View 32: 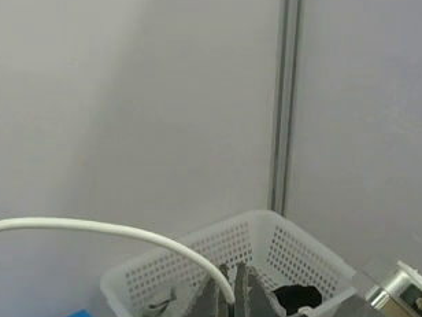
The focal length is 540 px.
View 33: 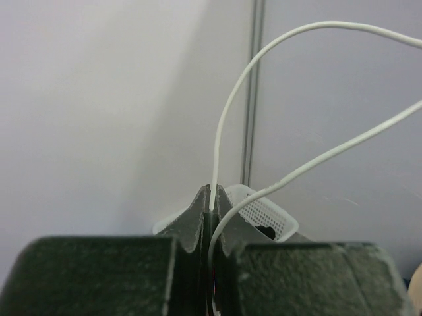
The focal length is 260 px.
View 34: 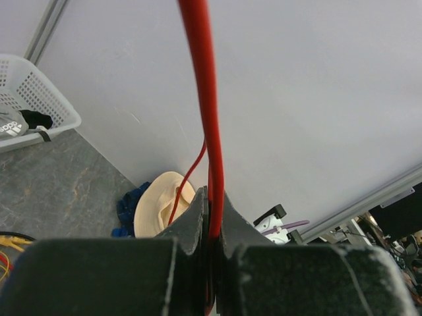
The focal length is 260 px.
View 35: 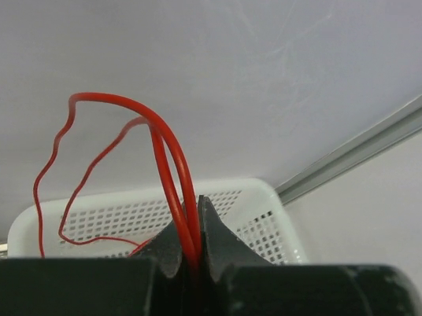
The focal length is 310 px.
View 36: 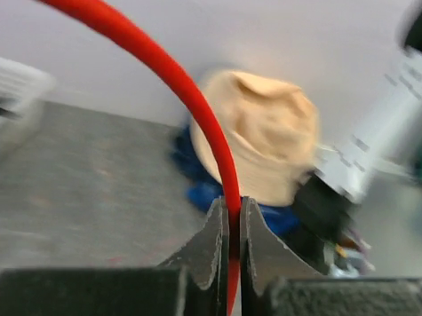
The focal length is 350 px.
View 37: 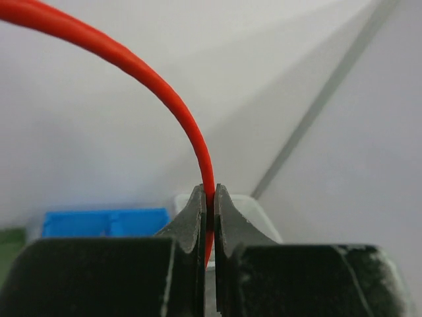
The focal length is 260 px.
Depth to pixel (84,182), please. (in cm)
64.1 cm
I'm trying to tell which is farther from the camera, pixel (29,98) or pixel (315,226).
pixel (315,226)
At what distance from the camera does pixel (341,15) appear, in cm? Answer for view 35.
19.9 cm
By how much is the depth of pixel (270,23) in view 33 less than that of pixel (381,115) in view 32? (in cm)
14.2 cm
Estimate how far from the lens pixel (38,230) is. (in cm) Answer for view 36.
52.3 cm
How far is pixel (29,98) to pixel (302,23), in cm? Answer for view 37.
64.1 cm
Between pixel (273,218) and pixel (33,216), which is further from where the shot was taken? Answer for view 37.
pixel (273,218)
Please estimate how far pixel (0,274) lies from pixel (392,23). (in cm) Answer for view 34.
77.3 cm
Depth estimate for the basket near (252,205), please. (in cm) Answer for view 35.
47.5 cm
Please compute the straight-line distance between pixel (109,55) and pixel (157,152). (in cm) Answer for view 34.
32.6 cm
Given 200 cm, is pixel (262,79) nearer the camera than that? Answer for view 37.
yes
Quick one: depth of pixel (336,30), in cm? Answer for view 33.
59.2 cm
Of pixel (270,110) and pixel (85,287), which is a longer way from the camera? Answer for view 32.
pixel (270,110)
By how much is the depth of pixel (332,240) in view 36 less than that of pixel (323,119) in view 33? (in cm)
22.6 cm
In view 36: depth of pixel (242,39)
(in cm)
66.5 cm
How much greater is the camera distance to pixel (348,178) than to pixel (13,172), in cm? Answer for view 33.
25.2 cm
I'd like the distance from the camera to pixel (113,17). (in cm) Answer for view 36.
7.4 cm
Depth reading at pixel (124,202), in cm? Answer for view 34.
76.3 cm
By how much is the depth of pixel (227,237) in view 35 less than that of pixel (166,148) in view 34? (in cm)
74.9 cm
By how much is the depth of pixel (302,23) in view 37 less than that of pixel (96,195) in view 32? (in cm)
13.0 cm
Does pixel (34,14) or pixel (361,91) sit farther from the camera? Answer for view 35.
pixel (361,91)
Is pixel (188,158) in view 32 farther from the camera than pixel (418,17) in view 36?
yes
